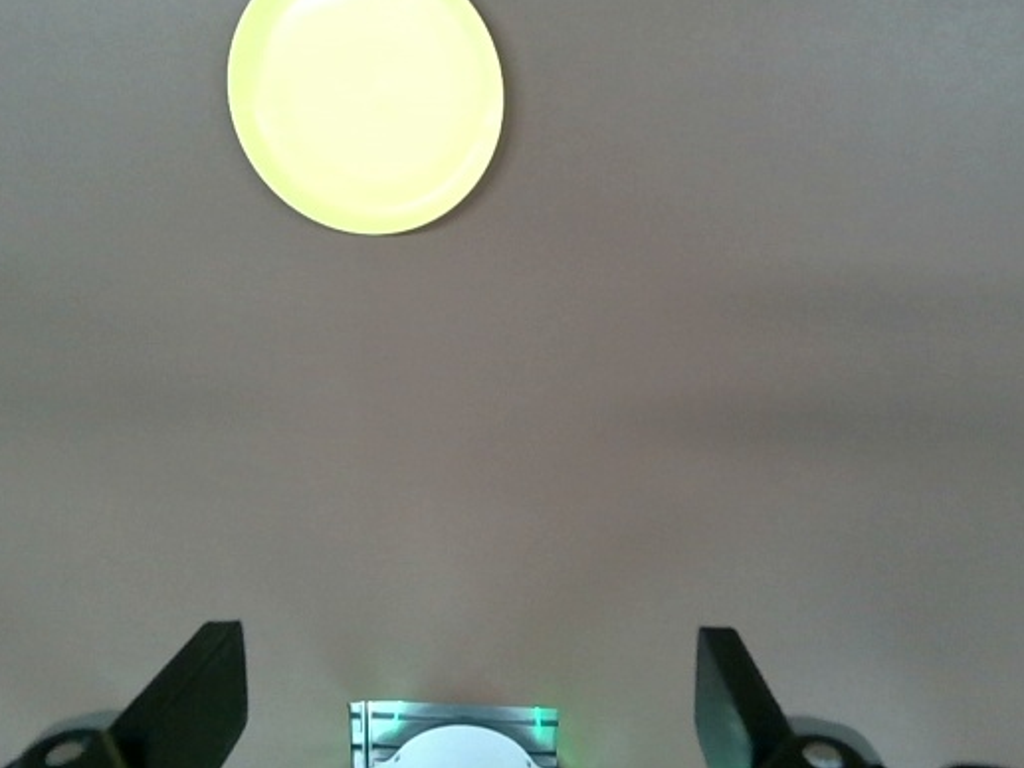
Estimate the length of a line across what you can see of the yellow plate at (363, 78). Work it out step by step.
True size ≈ 18.5 cm
Edges: (228, 89), (502, 89)
Size in the image = 502 − 228 = 274 px
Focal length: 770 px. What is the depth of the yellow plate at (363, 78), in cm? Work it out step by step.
Depth = focal length × true size ÷ size in the image = 770 × 18.5 ÷ 274 = 52.0 cm
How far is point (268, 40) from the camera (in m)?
0.51
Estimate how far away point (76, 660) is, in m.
0.70
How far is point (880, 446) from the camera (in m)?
0.63
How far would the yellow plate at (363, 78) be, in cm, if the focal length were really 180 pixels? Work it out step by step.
Depth = focal length × true size ÷ size in the image = 180 × 18.5 ÷ 274 = 12.2 cm
